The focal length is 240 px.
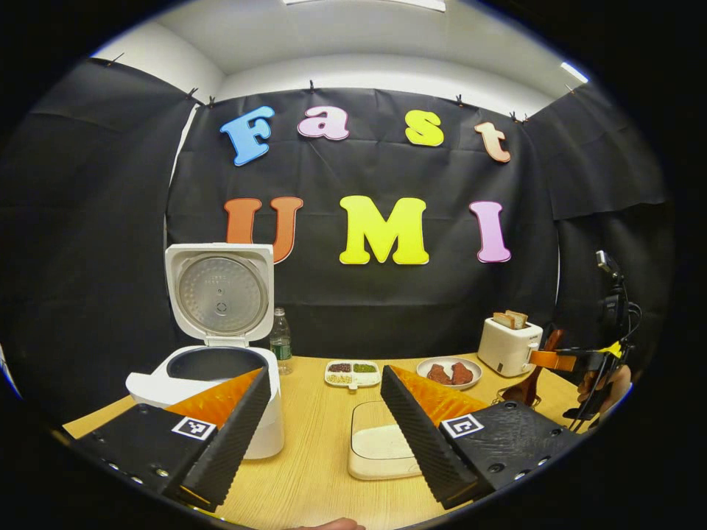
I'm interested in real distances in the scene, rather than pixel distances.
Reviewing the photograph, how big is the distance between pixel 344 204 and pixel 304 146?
0.34m

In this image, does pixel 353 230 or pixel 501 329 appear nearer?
pixel 501 329

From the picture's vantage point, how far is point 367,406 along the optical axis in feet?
1.42

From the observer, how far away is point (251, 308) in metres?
0.45

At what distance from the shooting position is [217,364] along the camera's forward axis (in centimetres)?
39.7

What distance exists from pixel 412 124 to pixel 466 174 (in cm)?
34.3

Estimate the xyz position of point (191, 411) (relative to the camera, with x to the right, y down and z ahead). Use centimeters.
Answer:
(-7.3, 7.8, 6.9)

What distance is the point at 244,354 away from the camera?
0.42m

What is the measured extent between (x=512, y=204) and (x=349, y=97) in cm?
89.2

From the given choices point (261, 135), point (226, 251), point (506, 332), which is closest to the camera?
point (226, 251)

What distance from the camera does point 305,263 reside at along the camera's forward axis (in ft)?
2.67

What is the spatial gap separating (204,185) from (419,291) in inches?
38.53

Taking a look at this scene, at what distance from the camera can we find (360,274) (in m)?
0.83

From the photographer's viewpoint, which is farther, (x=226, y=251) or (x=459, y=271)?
(x=459, y=271)

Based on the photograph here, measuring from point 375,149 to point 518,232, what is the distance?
69.3 cm

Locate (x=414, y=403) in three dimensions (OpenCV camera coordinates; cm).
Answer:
(3.2, 7.8, 9.6)

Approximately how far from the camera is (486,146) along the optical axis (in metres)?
0.81

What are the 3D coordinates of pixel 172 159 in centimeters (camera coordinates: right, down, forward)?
(-76.4, -52.9, 68.9)

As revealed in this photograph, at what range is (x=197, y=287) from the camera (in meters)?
0.41

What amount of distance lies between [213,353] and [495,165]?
48.61 inches

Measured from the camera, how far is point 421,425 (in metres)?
0.08

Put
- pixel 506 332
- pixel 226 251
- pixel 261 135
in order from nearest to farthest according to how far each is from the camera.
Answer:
1. pixel 226 251
2. pixel 506 332
3. pixel 261 135
